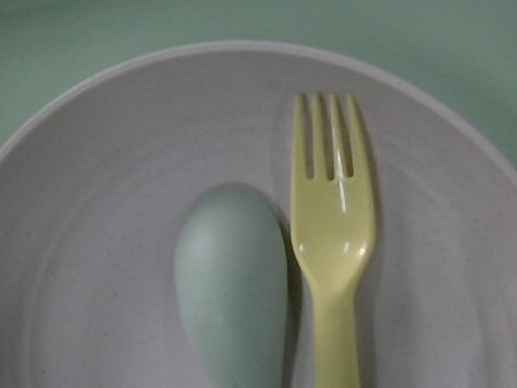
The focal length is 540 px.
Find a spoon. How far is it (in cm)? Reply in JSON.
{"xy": [233, 290], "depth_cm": 15.7}
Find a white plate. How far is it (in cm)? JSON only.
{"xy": [477, 325], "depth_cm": 16.0}
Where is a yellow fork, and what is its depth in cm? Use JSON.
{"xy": [332, 244], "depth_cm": 15.9}
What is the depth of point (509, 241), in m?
0.145
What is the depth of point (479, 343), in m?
0.161
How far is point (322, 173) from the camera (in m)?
0.158
